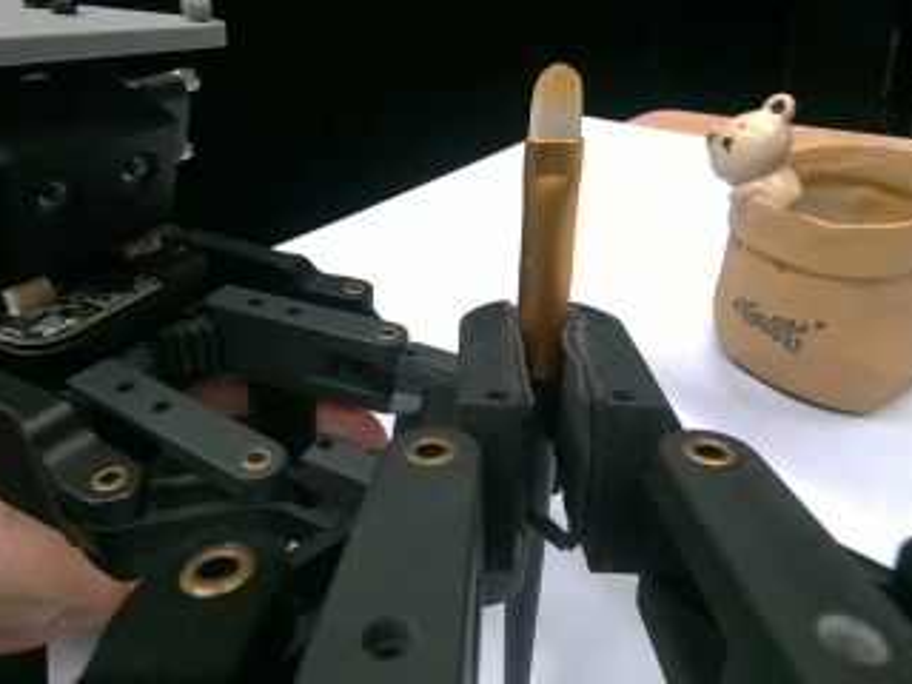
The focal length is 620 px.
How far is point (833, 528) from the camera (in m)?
0.192
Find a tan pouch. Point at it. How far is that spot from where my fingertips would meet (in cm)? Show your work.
Where the fingertips would meet: pixel (534, 389), depth ≈ 11.2 cm
Tan pouch: pixel (842, 263), depth ≈ 19.7 cm
Ahead = object depth - fingertip depth = 19.7 - 11.2 = 8.5 cm
Right of the fingertips ≈ 10.5 cm
Down from the fingertips ≈ -3.4 cm
Total distance = √(ahead² + right² + down²) = √(8.5² + 10.5² + (-3.4)²) = 13.9 cm
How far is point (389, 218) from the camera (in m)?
0.480
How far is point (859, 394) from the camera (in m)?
0.219
